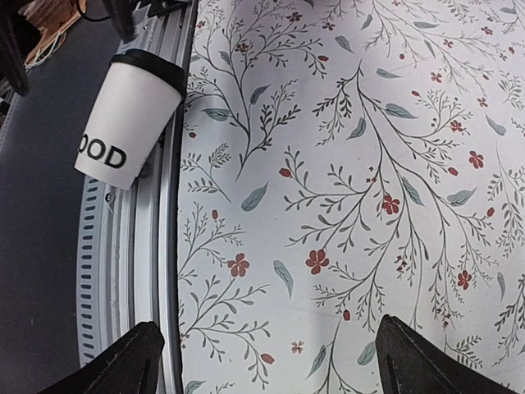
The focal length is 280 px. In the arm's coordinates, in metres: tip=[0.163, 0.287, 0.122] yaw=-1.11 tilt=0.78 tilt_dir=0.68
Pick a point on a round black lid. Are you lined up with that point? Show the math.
Round black lid: at (170, 73)
Going straight down, the gripper lands at: (300, 308)
Gap right in the image ≈ -0.093 m
Gap up in the image ≈ 0.191 m
Image right, in the arm's axes = (cos(yaw), sin(yaw)) = (cos(-1.11), sin(-1.11)) = (0.445, -0.896)
Image up, in the arm's axes = (-sin(yaw), cos(yaw)) = (0.896, 0.445)
Move = gap right × image right + gap up × image up = -0.093 × (0.445, -0.896) + 0.191 × (0.896, 0.445) = (0.130, 0.168) m
Goal = tip + move = (0.163, 0.287) + (0.130, 0.168) = (0.293, 0.455) m
Length of the move = √(0.130² + 0.168²) = 0.212 m
Lined up (within 0.02 m)? 0.212 ≥ 0.02, so no
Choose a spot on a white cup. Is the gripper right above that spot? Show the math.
White cup: at (141, 93)
Going straight down, the gripper lands at: (300, 308)
Gap right in the image ≈ -0.112 m
Gap up in the image ≈ 0.167 m
Image right, in the arm's axes = (cos(yaw), sin(yaw)) = (cos(-1.11), sin(-1.11)) = (0.445, -0.896)
Image up, in the arm's axes = (-sin(yaw), cos(yaw)) = (0.896, 0.445)
Move = gap right × image right + gap up × image up = -0.112 × (0.445, -0.896) + 0.167 × (0.896, 0.445) = (0.100, 0.175) m
Goal = tip + move = (0.163, 0.287) + (0.100, 0.175) = (0.263, 0.462) m
Length of the move = √(0.100² + 0.175²) = 0.202 m
Lined up (within 0.02 m)? 0.202 ≥ 0.02, so no
